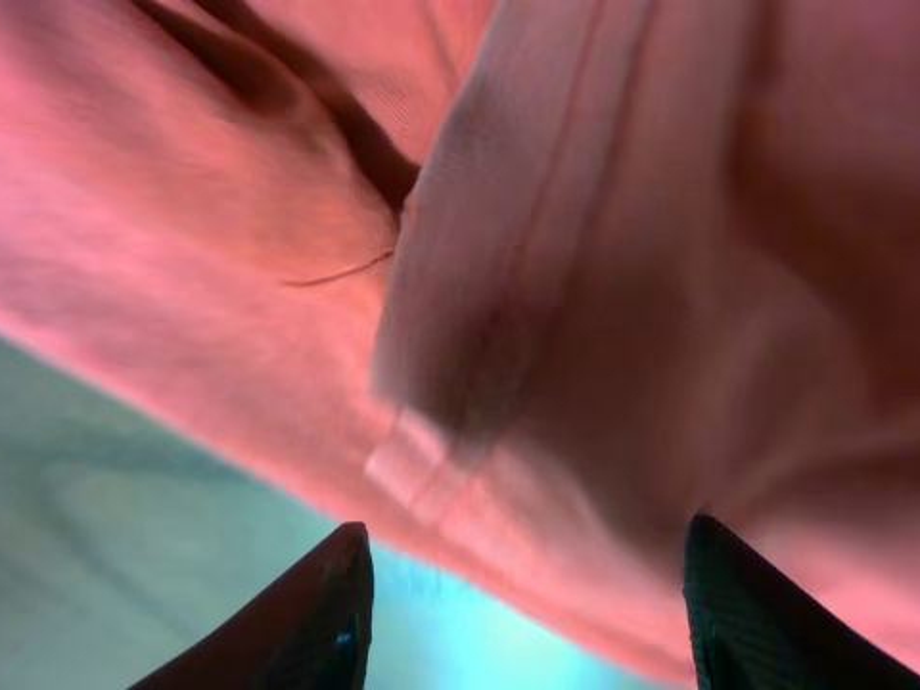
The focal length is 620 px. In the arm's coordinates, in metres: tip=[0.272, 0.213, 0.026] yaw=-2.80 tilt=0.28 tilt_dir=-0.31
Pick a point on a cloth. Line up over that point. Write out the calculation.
Cloth: at (754, 298)
Where the gripper would land: (559, 480)
Offset right in the image ~ 0.034 m
Offset up in the image ~ 0.038 m
Image right, in the arm's axes = (cos(yaw), sin(yaw)) = (cos(-2.80), sin(-2.80)) = (-0.942, -0.335)
Image up, in the arm's axes = (-sin(yaw), cos(yaw)) = (0.335, -0.942)
Move = offset right * image right + offset up * image up = 0.034 * (-0.942, -0.335) + 0.038 * (0.335, -0.942) = (-0.019, -0.047) m
Goal = tip + move = (0.272, 0.213) + (-0.019, -0.047) = (0.253, 0.166) m
Distance to move = sqrt((-0.019)**2 + (-0.047)**2) = 0.051 m
Lined up before moving (within 0.02 m)? 0.051 >= 0.02, so no
